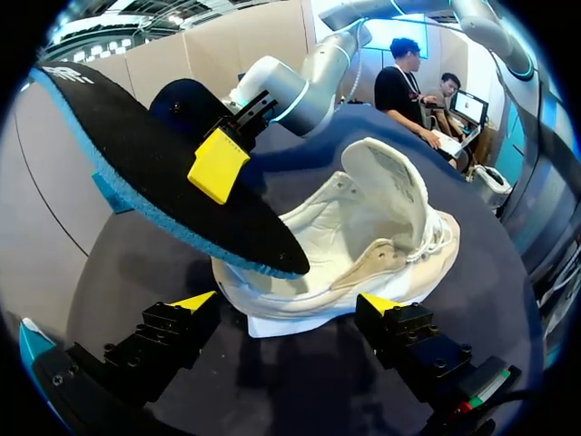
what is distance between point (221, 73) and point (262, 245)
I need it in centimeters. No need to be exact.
In the real scene, point (221, 73) and point (262, 245) are separated by 263 centimeters, point to point.
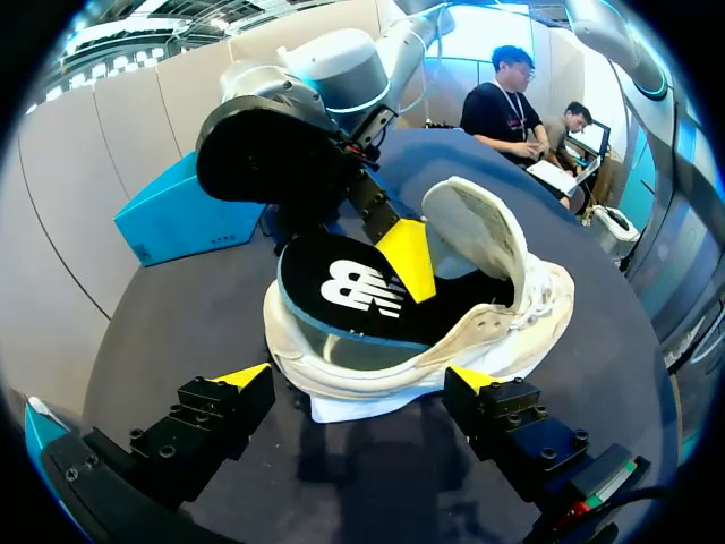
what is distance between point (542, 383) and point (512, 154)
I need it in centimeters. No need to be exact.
In the real scene, point (542, 383) and point (512, 154) are separated by 122 centimeters, point to point.
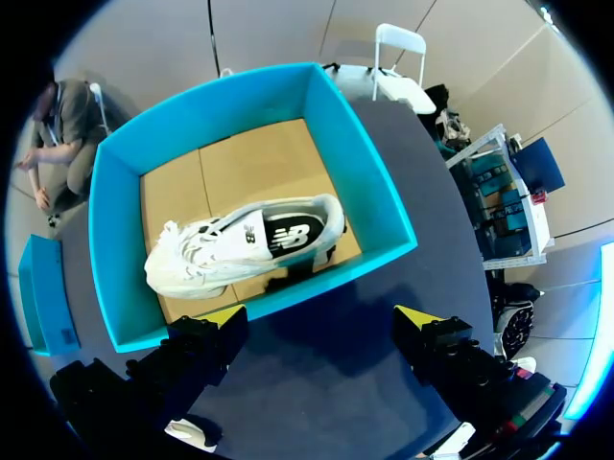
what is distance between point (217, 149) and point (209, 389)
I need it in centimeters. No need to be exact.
In the real scene, point (217, 149) and point (209, 389) are separated by 43 centimeters, point to point.
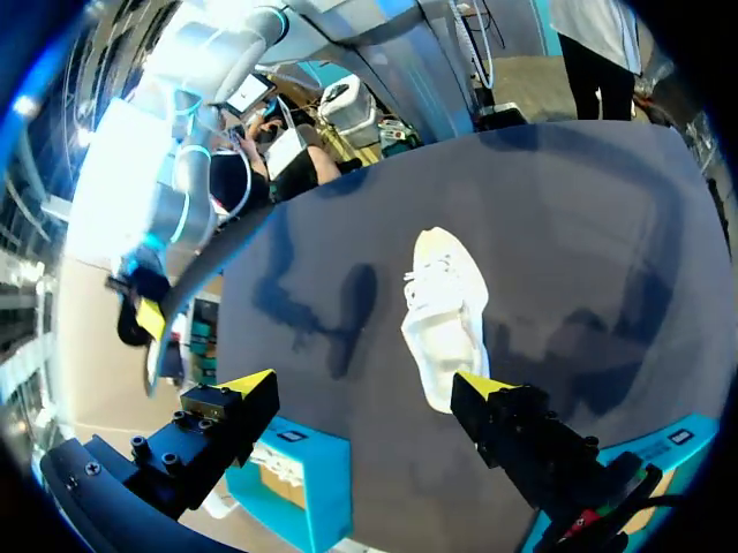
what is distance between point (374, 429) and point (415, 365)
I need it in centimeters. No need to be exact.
In the real scene, point (374, 429) and point (415, 365) are separated by 16 centimeters, point to point.
